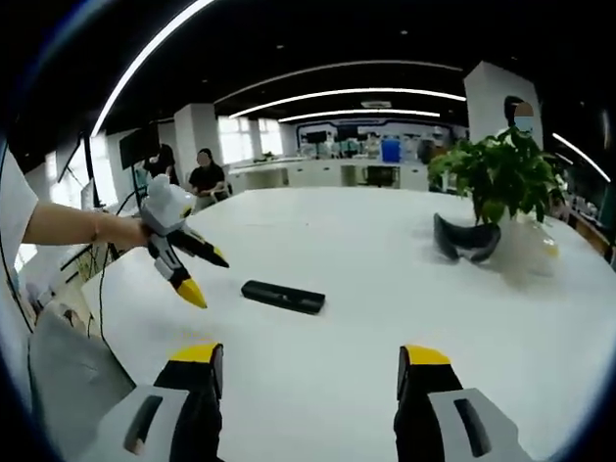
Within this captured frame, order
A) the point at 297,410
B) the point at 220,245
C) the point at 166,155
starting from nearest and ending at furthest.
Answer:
1. the point at 297,410
2. the point at 220,245
3. the point at 166,155

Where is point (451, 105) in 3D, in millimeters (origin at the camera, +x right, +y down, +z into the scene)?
(3285, -2991, 3223)

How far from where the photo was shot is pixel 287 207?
84.3 cm

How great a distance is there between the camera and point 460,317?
233 mm

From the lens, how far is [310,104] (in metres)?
4.453

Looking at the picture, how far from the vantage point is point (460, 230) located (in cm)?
39.1

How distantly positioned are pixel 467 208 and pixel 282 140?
5.086 meters

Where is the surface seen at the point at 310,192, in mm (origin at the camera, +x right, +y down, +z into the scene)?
(15, -203, 1069)

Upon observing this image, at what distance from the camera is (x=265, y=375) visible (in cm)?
20.0

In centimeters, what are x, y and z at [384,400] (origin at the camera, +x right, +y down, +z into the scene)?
(8.2, 17.9, 15.2)

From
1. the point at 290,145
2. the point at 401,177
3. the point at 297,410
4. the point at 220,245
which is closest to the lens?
the point at 297,410

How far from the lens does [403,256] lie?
0.413m

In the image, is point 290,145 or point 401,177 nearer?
point 401,177

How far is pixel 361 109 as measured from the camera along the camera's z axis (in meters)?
4.379

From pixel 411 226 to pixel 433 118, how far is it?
506.1cm

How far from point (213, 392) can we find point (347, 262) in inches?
14.91

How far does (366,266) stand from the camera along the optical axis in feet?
1.308

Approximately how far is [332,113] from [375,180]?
8.555ft

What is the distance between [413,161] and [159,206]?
111.67 inches

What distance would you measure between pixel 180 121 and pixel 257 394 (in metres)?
3.912

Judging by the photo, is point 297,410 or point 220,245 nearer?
point 297,410

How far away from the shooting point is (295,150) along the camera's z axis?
5261 mm

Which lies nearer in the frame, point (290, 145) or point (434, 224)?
point (434, 224)
